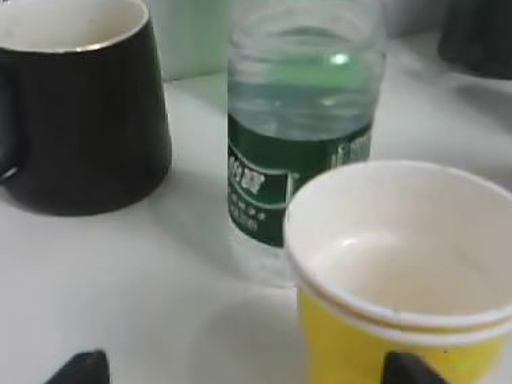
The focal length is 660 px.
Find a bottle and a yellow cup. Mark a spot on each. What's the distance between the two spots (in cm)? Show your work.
Bottle: at (306, 34), depth ≈ 22.6 cm
Yellow cup: at (419, 258), depth ≈ 21.8 cm
Difference in the image plane ≈ 8.3 cm
Depth difference = 22.6 − 21.8 = 0.8 cm
Total distance = √(difference in the image plane² + depth difference²) = √(8.3² + 0.8²) = 8.3 cm
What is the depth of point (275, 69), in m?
0.231
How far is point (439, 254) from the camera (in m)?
0.214
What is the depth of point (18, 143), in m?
0.313
